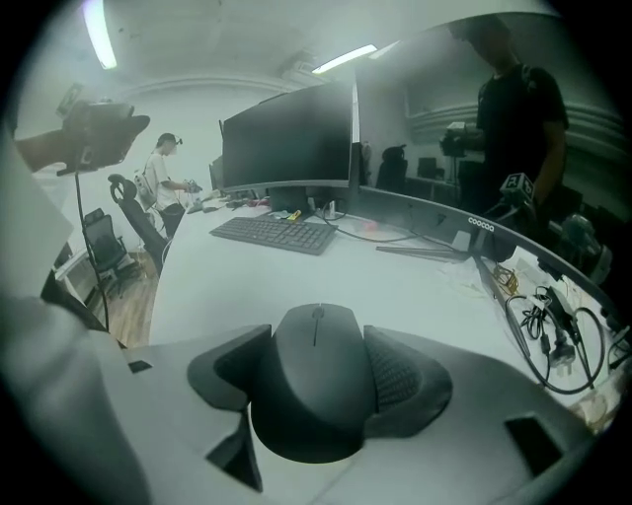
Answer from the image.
Query: computer mouse visible?
Result: yep
Query: Where along the depth axis is the spot at pixel (x=343, y=364), counting from the camera?
Result: roughly 3.1in
Query: Range to the spot at pixel (x=251, y=296)?
Result: roughly 8.5in
